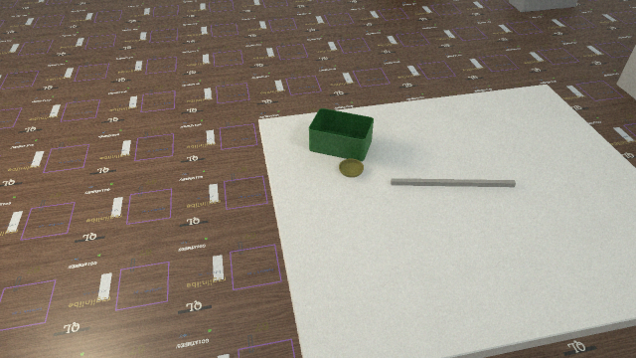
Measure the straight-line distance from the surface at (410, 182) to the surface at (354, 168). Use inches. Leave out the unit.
5.1
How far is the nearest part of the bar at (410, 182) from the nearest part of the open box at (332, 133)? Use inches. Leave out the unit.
3.5
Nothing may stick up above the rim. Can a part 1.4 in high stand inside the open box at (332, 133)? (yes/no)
Yes.
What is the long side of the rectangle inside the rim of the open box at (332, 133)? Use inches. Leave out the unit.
5.1
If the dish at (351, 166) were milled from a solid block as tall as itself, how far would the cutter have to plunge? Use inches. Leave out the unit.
0.3
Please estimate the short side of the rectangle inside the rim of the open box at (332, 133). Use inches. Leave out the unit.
3.4
